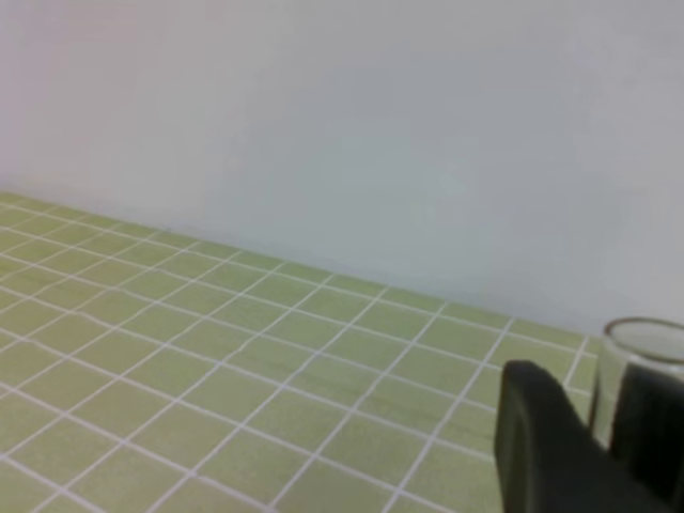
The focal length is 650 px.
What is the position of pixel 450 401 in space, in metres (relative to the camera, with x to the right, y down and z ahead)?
(0.068, 0.071, 0.366)

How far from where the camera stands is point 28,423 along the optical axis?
36.2cm

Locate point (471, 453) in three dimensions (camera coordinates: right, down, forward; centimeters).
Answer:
(7.1, 9.0, 32.7)

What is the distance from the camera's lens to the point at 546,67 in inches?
14.82

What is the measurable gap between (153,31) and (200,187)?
0.129 meters

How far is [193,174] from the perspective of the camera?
1.843 feet

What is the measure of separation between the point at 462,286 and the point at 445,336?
52 mm

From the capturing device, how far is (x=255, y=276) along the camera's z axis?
514mm

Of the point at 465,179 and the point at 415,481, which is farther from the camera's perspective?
the point at 465,179

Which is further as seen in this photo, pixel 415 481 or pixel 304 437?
pixel 304 437

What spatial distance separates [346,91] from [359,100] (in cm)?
1.2

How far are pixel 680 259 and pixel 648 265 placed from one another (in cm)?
1.8

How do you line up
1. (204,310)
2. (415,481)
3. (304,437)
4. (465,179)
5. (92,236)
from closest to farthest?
(415,481), (304,437), (465,179), (204,310), (92,236)

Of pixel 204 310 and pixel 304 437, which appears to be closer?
pixel 304 437

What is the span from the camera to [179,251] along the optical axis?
0.562 metres

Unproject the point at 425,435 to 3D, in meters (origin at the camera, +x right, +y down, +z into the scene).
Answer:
(0.050, 0.084, 0.340)

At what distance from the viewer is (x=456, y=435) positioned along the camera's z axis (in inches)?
13.36

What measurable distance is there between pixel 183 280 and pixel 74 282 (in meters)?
0.086

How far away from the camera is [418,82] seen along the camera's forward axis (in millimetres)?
420

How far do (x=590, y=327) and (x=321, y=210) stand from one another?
0.694 feet

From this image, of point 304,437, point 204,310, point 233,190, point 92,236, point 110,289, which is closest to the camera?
point 304,437

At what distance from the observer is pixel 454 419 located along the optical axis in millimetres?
351

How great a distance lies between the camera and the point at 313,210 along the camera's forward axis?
0.509 m
